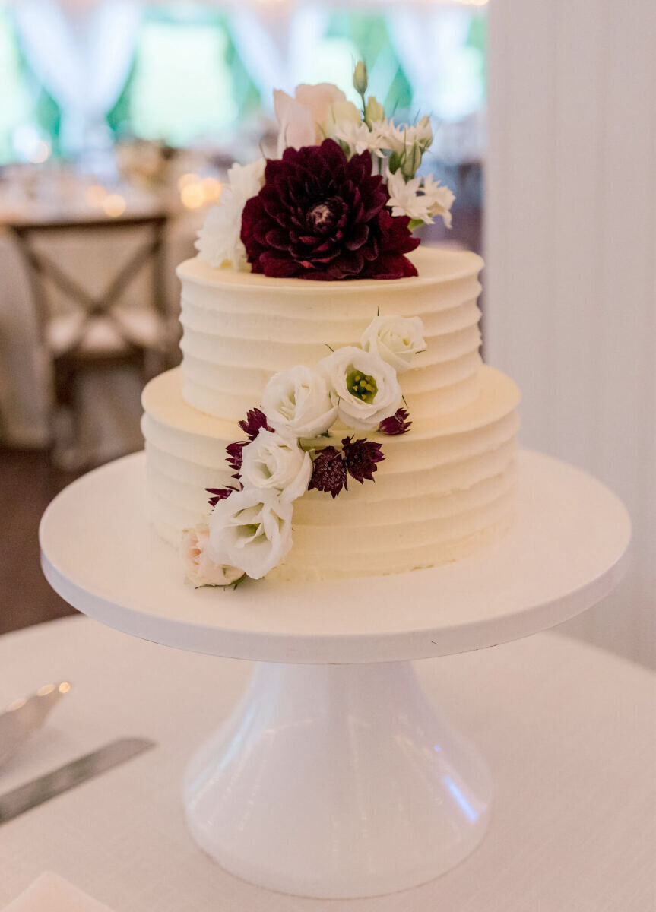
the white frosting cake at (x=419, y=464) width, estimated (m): 0.201
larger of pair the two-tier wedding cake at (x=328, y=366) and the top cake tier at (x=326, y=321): two-tier wedding cake
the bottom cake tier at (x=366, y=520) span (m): 0.200
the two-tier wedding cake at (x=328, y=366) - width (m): 0.193
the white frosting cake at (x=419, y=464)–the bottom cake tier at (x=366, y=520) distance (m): 0.041
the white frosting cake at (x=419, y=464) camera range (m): 0.808
